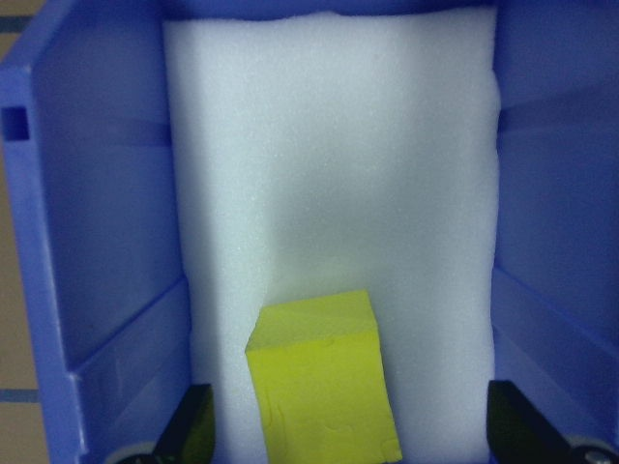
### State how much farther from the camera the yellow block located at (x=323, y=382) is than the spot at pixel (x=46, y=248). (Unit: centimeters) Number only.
4.9

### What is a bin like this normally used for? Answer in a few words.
Storing or holding items

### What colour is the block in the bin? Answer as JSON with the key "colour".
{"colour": "yellow"}

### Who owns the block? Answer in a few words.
Can't tell from the photo

